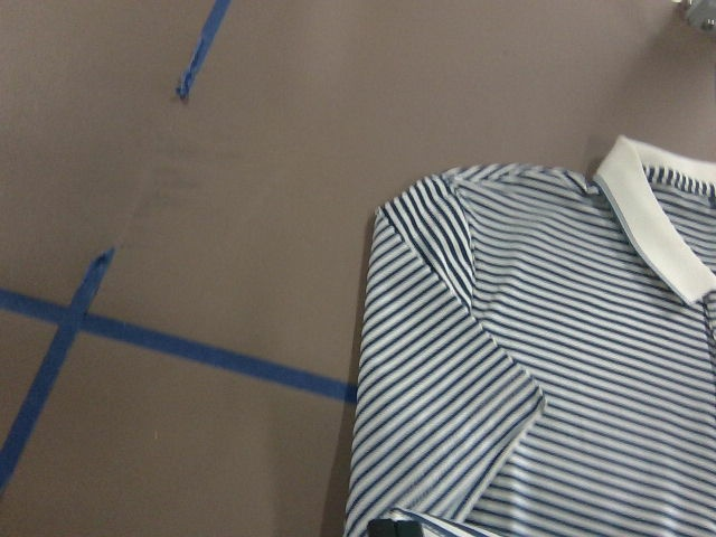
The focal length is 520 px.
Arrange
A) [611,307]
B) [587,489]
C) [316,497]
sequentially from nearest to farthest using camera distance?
[316,497] → [587,489] → [611,307]

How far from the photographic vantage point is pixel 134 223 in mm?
300

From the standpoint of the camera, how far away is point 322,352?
29.0cm

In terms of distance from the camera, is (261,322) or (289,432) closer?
(289,432)

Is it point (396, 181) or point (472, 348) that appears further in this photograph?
point (396, 181)

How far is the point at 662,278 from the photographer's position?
0.344 metres

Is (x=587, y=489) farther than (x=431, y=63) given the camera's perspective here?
No

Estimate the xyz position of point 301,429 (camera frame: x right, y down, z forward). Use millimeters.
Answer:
(-30, 82, 272)

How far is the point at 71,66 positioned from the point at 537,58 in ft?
1.107

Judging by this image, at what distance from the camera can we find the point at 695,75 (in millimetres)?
436

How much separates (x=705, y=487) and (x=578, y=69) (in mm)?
309

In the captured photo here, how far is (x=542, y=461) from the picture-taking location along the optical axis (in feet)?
0.930

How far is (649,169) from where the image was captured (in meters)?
0.375

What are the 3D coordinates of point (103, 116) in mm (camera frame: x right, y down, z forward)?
(-159, -96, 323)

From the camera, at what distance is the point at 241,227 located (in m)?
0.311

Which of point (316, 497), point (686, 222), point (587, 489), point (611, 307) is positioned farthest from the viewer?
point (686, 222)

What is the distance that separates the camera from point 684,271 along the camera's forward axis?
0.352 metres

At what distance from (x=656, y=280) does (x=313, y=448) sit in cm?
25.0

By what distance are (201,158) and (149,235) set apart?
0.060 m

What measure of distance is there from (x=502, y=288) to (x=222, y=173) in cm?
18.8

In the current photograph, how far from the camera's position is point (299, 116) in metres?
0.349

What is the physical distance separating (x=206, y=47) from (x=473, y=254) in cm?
23.0

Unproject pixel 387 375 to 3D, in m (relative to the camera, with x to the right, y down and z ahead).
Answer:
(0.016, 0.057, 0.284)
